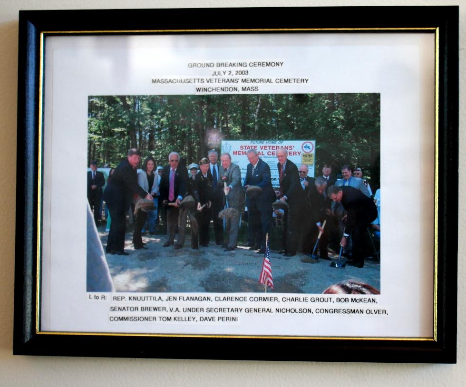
<question>How far from the black picture frame at x=239, y=26 is the framed photograph at x=237, y=182? [m]</question>
<answer>0.108 metres.</answer>
<question>Guess how far the framed photograph is from the lens. [m]</question>
<answer>0.406 metres.</answer>
<question>If you stretched a string from the spot at x=267, y=259 straight to the gold inner frame trim at x=252, y=30, how long would it be? [m]</question>
<answer>0.158 metres.</answer>
<question>How far off is the spot at x=99, y=260 from whoever took this picture? [m]</question>
<answer>0.407 metres.</answer>
